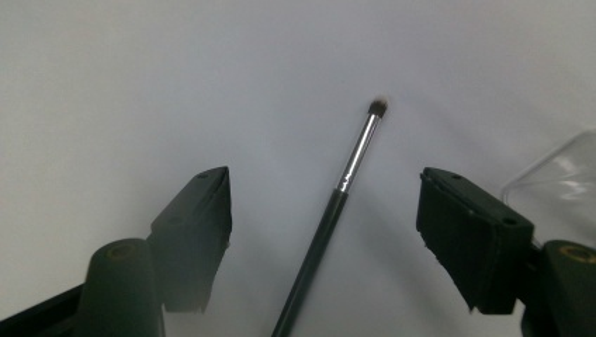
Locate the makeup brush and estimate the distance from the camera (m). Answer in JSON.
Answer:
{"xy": [331, 211], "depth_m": 0.142}

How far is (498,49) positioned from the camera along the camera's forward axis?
0.152m

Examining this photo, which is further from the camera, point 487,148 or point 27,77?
point 27,77

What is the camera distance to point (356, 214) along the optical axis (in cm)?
14.5

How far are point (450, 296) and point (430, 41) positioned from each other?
0.125 metres

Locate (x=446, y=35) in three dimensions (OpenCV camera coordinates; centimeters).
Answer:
(7.6, -6.8, 15.5)

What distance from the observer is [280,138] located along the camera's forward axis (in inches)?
6.06

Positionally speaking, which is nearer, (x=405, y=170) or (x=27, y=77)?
(x=405, y=170)

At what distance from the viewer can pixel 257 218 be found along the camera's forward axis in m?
0.149

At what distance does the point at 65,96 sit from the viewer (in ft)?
0.550

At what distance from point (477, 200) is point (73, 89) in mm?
199

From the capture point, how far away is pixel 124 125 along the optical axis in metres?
0.162

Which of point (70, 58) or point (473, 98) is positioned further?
point (70, 58)

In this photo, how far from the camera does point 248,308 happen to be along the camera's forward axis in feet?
0.467

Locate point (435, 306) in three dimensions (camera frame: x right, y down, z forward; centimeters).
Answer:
(6.2, 6.2, 13.6)

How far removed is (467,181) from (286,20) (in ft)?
0.413

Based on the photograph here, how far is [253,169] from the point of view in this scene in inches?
6.01

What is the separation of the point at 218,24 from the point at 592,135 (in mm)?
192
